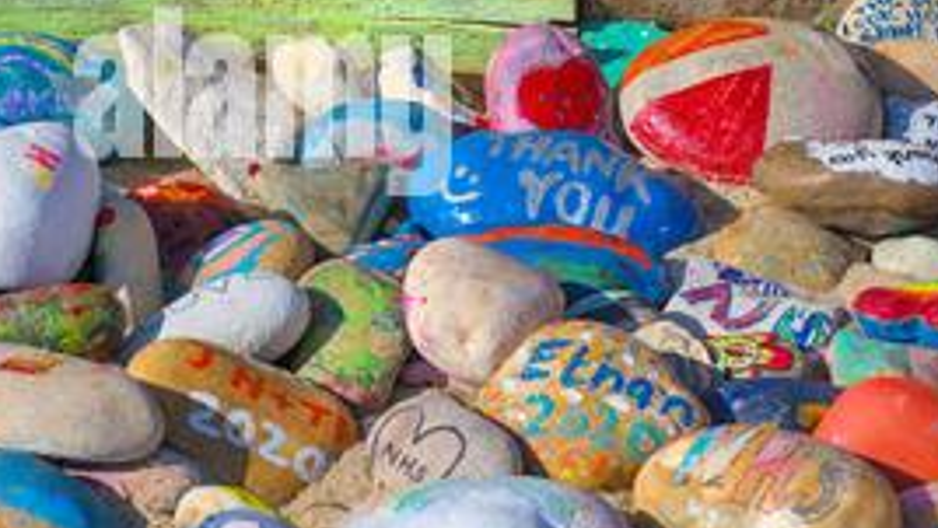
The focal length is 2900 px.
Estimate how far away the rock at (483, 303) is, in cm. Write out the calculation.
Edge pixels: (431, 367), (543, 272)
Physical size ≈ 25.0 cm
Size in pixels = √((543 − 431)² + (367 − 272)²) = 147 px
Distance = focal length × physical size / size in pixels = 2900 × 25.0 / 147 = 493.2 cm
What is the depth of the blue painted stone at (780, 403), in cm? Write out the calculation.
Edge pixels: (711, 394), (827, 407)
Physical size ≈ 19.2 cm
Size in pixels = √((827 − 711)² + (407 − 394)²) = 117 px
Distance = focal length × physical size / size in pixels = 2900 × 19.2 / 117 = 475.9 cm
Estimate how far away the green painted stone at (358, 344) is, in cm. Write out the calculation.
Edge pixels: (350, 260), (351, 407)
Physical size ≈ 25.1 cm
Size in pixels = √((351 − 350)² + (407 − 260)²) = 147 px
Distance = focal length × physical size / size in pixels = 2900 × 25.1 / 147 = 495.2 cm
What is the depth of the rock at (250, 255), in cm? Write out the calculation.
Edge pixels: (192, 259), (316, 251)
Physical size ≈ 22.5 cm
Size in pixels = √((316 − 192)² + (259 − 251)²) = 124 px
Distance = focal length × physical size / size in pixels = 2900 × 22.5 / 124 = 526.2 cm
